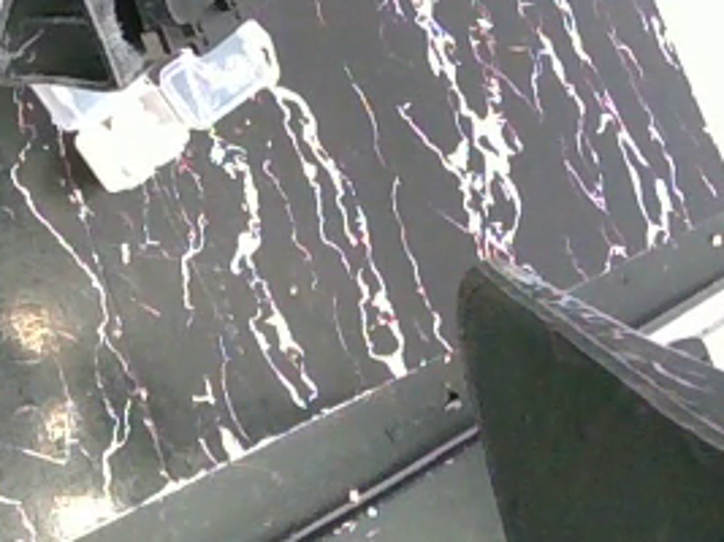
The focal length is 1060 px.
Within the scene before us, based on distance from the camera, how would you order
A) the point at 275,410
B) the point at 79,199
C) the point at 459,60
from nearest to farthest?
the point at 79,199, the point at 275,410, the point at 459,60

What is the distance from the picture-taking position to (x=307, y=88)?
502 millimetres

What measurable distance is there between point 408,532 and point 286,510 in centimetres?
6.6

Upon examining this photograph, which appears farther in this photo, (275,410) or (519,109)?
(519,109)

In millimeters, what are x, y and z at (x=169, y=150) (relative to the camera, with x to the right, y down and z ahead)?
(-74, -46, 398)

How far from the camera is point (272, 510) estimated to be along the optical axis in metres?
0.435

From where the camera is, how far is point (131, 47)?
12.52 inches

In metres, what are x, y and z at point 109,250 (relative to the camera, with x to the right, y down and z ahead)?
(-0.097, -0.008, 0.402)

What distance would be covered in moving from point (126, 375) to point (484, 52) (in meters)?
0.312

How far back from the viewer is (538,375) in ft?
0.418

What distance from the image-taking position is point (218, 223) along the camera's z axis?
445 mm

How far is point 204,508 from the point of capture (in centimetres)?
41.2

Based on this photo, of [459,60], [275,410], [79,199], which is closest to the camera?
[79,199]

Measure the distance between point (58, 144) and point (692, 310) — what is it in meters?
0.446

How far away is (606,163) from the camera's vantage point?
26.48 inches

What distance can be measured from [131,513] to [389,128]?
239mm

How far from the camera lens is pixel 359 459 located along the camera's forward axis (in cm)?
47.6

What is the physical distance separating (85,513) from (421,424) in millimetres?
185

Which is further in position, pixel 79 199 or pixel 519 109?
pixel 519 109

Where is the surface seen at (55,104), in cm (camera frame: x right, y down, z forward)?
(-11.3, -6.1, 37.6)

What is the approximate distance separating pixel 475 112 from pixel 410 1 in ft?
0.231

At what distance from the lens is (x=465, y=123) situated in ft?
1.911
